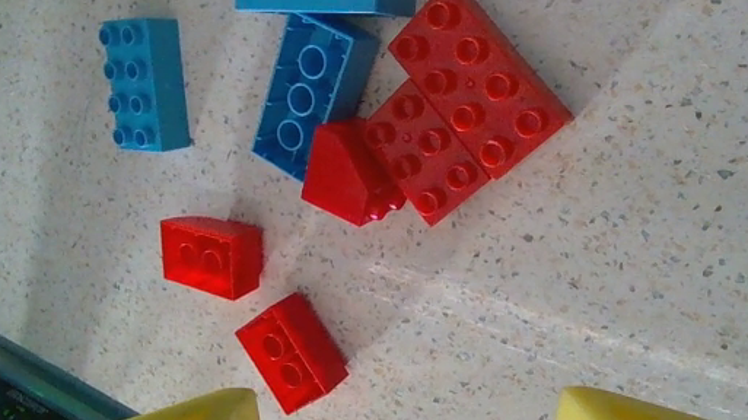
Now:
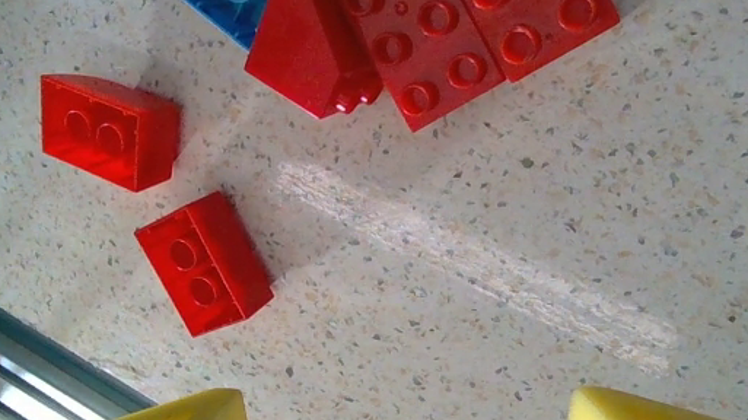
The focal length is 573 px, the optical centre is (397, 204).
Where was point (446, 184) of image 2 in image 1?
[469, 263]
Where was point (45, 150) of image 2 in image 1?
[165, 277]
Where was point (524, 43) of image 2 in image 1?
[497, 150]
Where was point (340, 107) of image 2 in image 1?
[373, 216]
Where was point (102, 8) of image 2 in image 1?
[199, 164]
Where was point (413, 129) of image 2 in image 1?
[430, 224]
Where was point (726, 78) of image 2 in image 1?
[664, 150]
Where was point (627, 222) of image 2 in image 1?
[617, 275]
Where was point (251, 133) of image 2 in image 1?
[315, 243]
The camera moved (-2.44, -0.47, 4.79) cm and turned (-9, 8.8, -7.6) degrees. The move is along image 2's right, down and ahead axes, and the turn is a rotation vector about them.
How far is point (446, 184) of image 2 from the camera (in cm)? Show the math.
In image 1: (469, 263)
Lens distortion: small
Corrected for the turn = (469, 263) rotated by (9, -8.8, 7.6) degrees = (378, 176)
Disparity in x = 378 - 446 = -68 px
Pixels from centre = 378 - 397 = -19 px
Depth = (focal length * move right - pixels from centre * move ahead) / disparity = (573 * (-2.44) - (-19) * 4.79) / (-68) = (-1398.12 - (-91.01)) / (-68) = -1307.11 / (-68) = 19.2 cm
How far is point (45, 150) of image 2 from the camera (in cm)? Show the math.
In image 1: (165, 277)
Lens distortion: small
Corrected for the turn = (165, 277) rotated by (9, -8.8, 7.6) degrees = (54, 149)
Disparity in x = 54 - 45 = 9 px, too small to triangulate
Depth: about 22.1 cm
